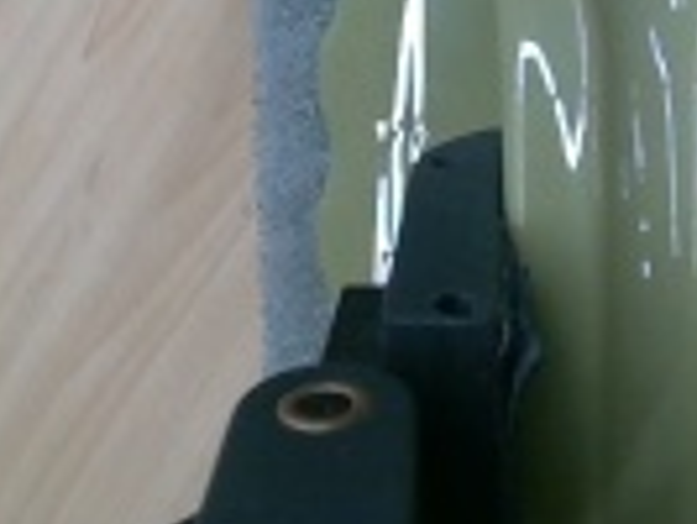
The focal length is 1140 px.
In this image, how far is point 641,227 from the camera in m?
0.082

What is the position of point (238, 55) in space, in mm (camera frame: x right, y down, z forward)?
(-32, -62, 345)

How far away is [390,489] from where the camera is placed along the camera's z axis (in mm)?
65

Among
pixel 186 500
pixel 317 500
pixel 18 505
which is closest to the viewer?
pixel 317 500

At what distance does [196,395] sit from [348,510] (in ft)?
0.933

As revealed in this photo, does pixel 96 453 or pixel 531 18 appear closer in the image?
pixel 531 18

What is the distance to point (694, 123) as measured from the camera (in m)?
0.080

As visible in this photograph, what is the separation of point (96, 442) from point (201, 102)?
107 mm

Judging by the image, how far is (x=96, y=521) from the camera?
358 millimetres

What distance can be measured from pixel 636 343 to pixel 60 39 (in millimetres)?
328

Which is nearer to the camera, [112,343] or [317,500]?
[317,500]

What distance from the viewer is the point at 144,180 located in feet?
1.177

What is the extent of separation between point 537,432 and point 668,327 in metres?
0.012

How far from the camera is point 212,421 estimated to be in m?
0.340

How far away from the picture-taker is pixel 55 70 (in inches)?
14.98

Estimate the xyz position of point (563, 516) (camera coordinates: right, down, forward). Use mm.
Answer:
(16, 19, 85)

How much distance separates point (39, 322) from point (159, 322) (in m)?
0.047

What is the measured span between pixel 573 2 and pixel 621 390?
0.029m

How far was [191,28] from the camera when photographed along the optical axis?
355 mm

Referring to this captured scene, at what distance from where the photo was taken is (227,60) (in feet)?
1.138

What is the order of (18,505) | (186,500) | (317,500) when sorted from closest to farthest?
1. (317,500)
2. (186,500)
3. (18,505)

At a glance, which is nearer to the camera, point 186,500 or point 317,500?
point 317,500

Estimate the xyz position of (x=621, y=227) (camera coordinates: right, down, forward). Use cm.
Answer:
(2.0, -0.2, 8.2)
